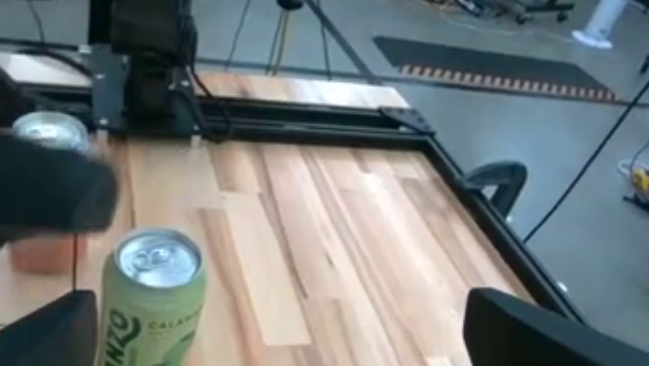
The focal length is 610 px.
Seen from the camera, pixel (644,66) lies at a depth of 450 cm.
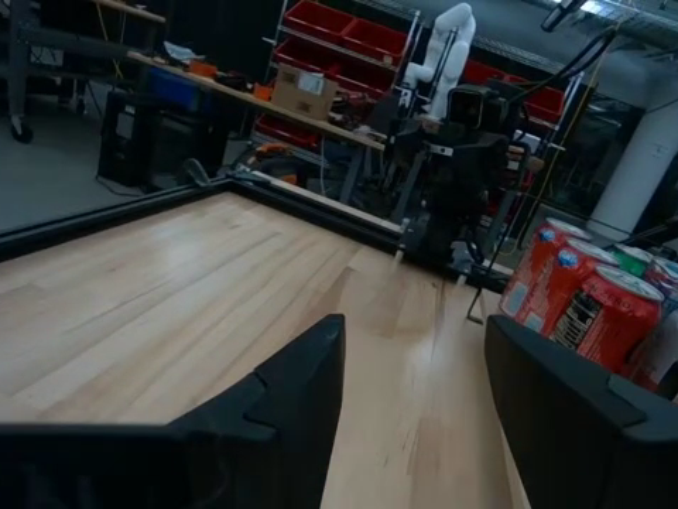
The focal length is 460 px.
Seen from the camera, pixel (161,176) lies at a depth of 306 cm.
